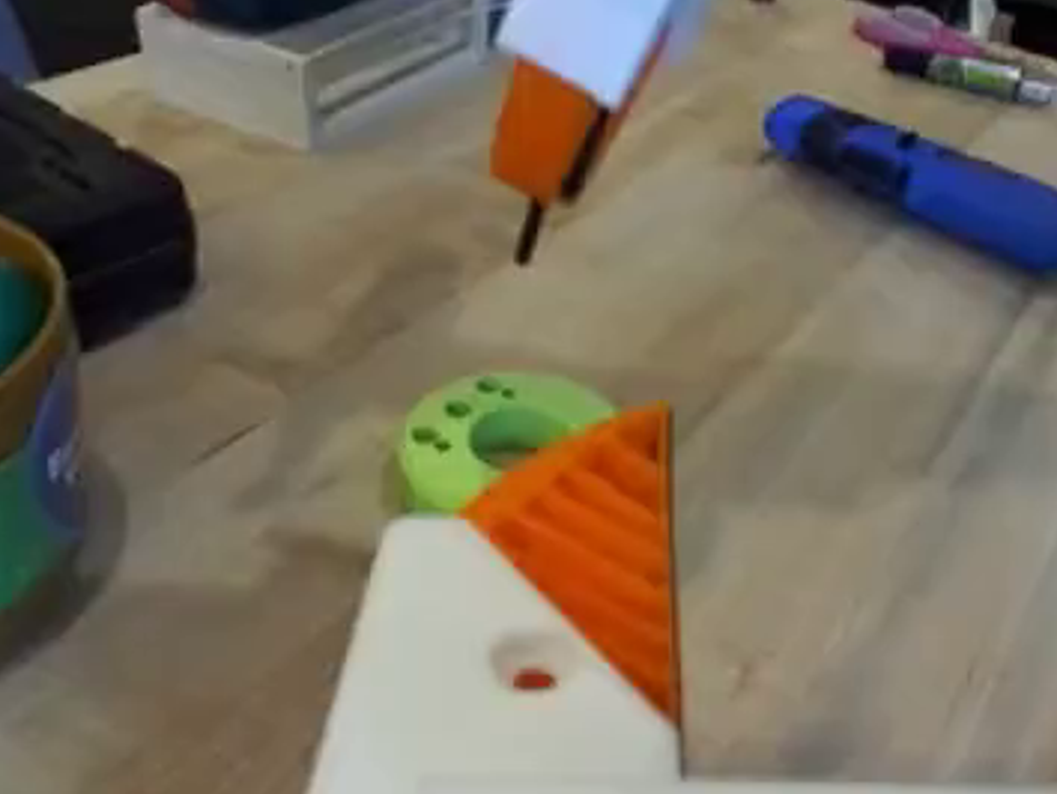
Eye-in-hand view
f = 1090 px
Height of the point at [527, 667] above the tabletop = 0.189 m
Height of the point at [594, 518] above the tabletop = 0.179 m
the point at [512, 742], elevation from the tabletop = 0.193 m
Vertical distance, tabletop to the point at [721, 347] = 0.000 m
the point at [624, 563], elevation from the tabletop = 0.181 m
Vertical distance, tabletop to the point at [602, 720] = 0.193 m
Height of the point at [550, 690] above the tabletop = 0.190 m
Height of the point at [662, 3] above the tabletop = 0.206 m
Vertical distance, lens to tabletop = 0.283 m
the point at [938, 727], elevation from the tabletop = 0.000 m
